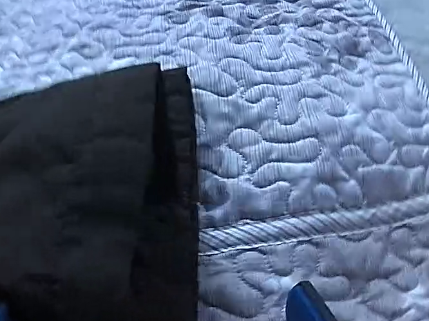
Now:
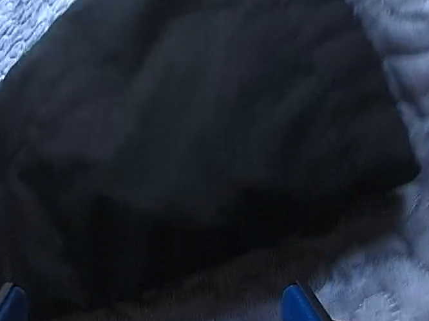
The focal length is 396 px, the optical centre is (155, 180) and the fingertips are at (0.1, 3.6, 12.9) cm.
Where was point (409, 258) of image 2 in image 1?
out of view
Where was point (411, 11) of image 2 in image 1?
[254, 279]
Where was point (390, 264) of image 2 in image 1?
out of view
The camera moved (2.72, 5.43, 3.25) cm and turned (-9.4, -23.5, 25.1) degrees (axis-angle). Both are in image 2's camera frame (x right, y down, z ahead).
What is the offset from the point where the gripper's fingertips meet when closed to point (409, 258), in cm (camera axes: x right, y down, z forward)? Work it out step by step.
Same point in image 1: out of view, so can't triangulate
Estimated depth: about 12.1 cm
Right of the camera: about 9.3 cm
Down from the camera: about 2.9 cm
Offset = (right, down, depth) - fingertips = (9.3, 2.9, 12.1) - (0.1, 3.6, 12.9) = (9.2, -0.7, -0.8) cm
Is that point where the fingertips would close? no
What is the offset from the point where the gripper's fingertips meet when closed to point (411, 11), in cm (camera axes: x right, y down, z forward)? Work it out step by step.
Same point in image 1: (254, 279)
Lens distortion: too large to triangulate
Estimated depth: about 13.6 cm
Right of the camera: about 11.3 cm
Down from the camera: about -7.5 cm
Offset = (right, down, depth) - fingertips = (11.3, -7.5, 13.6) - (0.1, 3.6, 12.9) = (11.2, -11.1, 0.7) cm
Is that point where the fingertips would close? no
